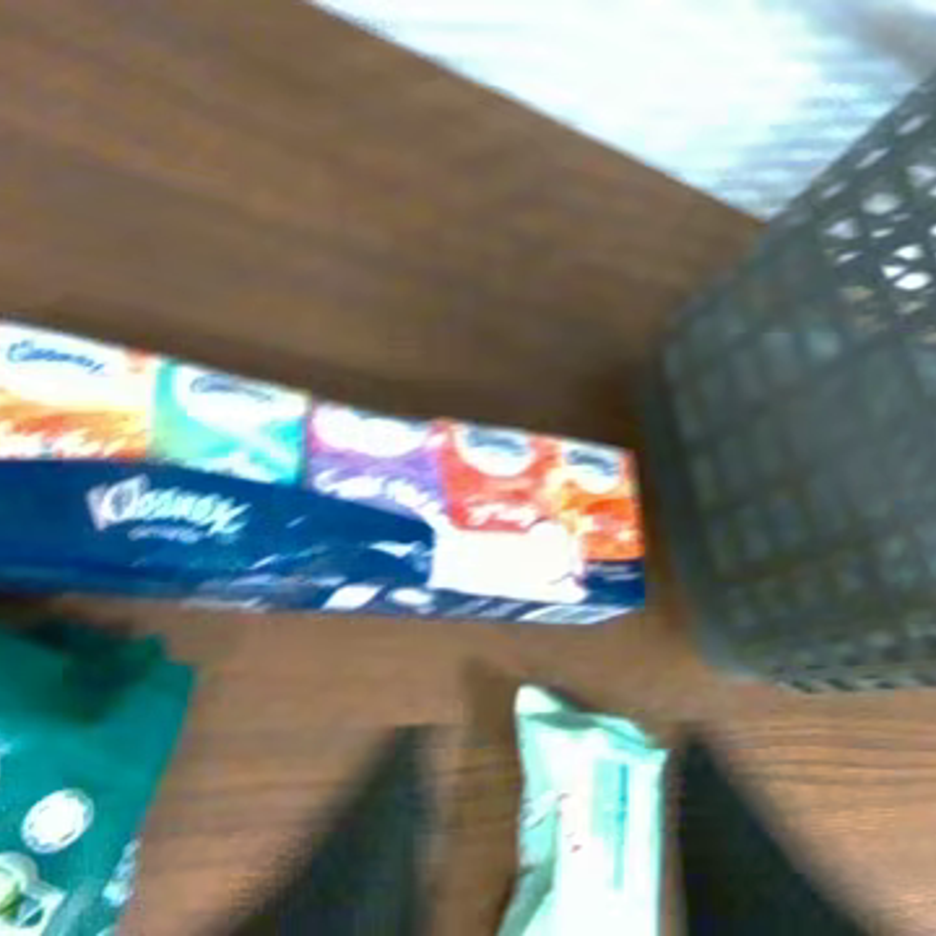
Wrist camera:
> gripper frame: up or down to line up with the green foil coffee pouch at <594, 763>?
down
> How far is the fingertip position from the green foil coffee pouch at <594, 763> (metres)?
0.271
